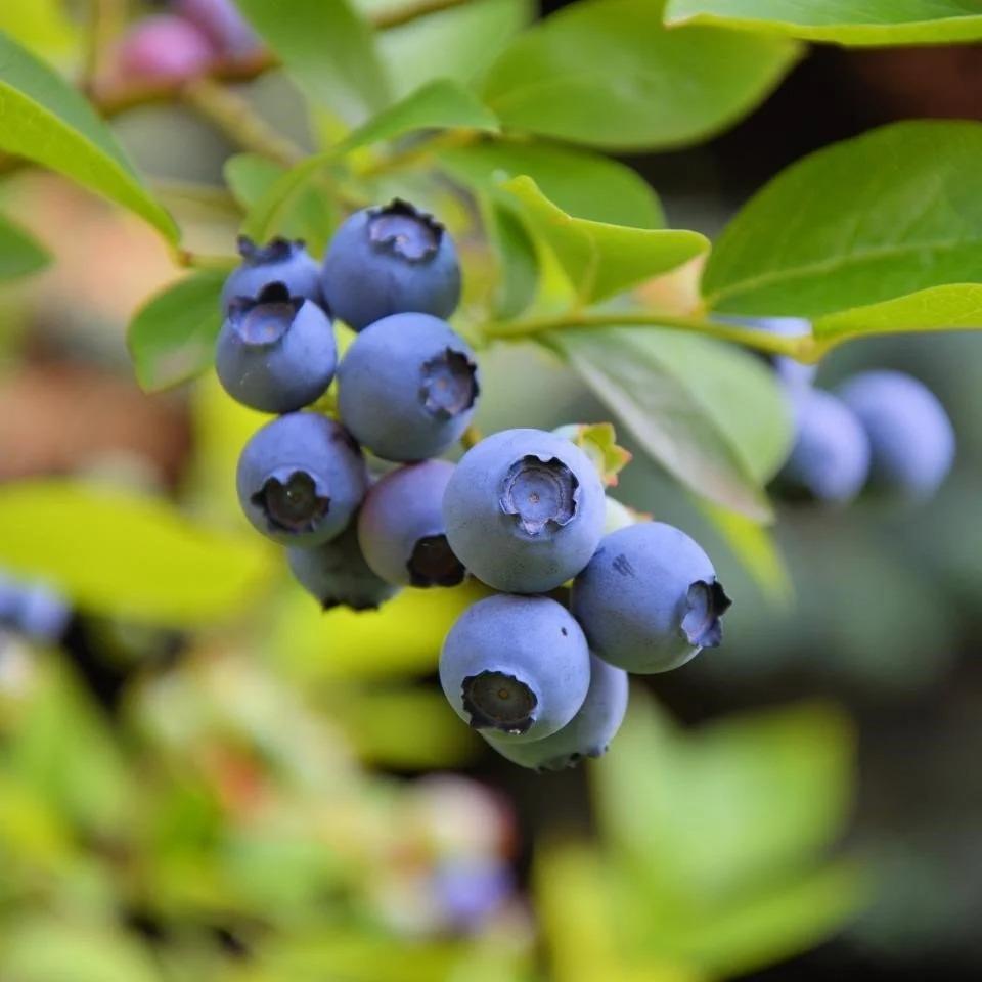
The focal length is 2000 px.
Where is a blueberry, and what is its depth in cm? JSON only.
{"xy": [525, 509], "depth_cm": 16.7}
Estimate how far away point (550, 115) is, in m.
0.221
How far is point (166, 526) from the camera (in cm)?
30.4
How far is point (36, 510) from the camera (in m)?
0.296
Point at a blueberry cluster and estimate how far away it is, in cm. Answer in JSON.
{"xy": [437, 503], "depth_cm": 18.2}
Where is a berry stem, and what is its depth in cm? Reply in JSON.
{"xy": [660, 319], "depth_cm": 20.4}
